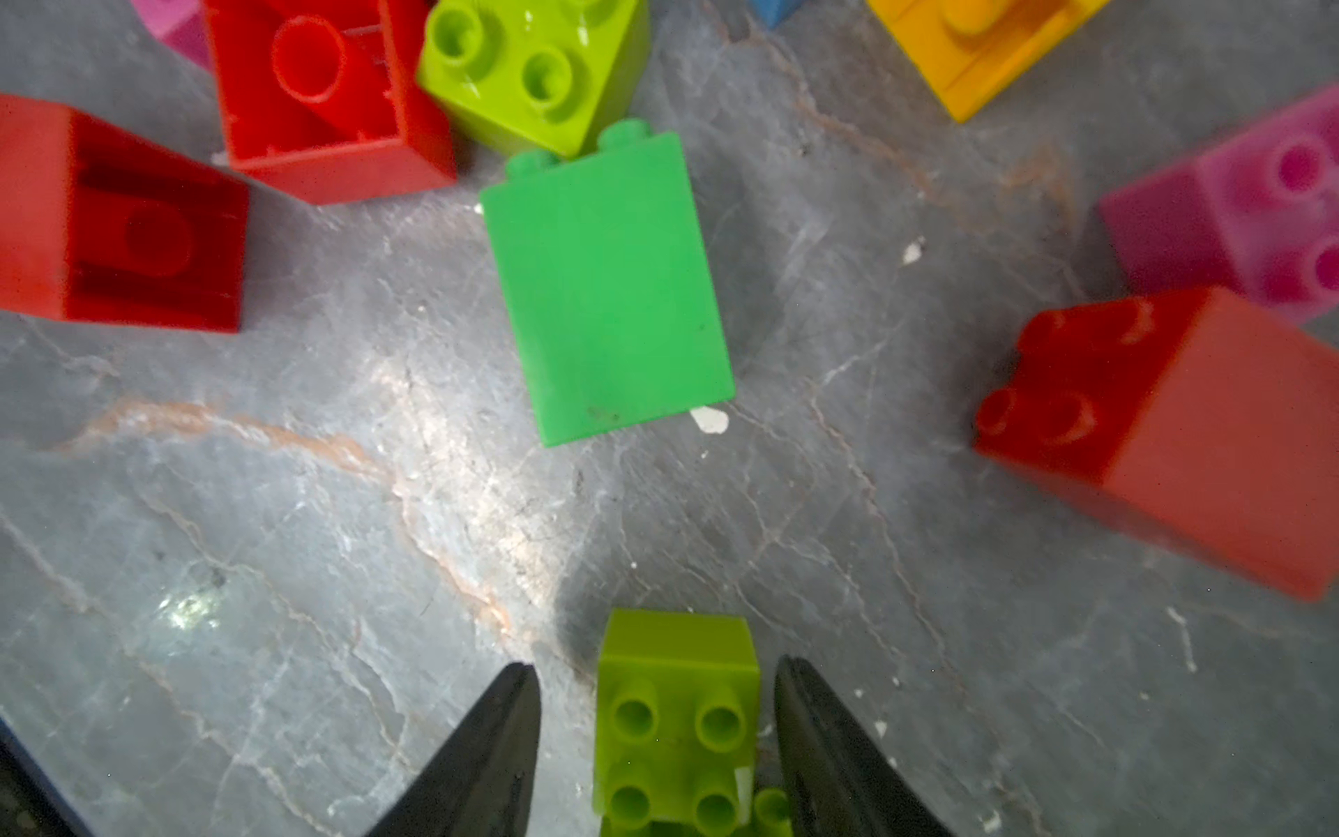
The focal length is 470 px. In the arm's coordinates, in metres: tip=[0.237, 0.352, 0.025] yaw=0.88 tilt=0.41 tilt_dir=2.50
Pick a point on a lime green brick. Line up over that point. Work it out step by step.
Lime green brick: pixel (678, 716)
Where the gripper would land: (658, 683)
Gap right in the picture ≈ 0.004 m
Gap up in the picture ≈ -0.003 m
Picture right, in the arm's axes = (cos(yaw), sin(yaw)) = (cos(0.88), sin(0.88)) = (0.637, 0.771)
Picture up, in the arm's axes = (-sin(yaw), cos(yaw)) = (-0.771, 0.637)
Move = gap right × picture right + gap up × picture up = 0.004 × (0.637, 0.771) + (-0.003) × (-0.771, 0.637) = (0.005, 0.001) m
New position = tip + move = (0.237, 0.352) + (0.005, 0.001) = (0.242, 0.353) m
Length of the move = √(0.005² + 0.001²) = 0.005 m
Lined up already (within 0.02 m)? 0.005 < 0.02, so yes
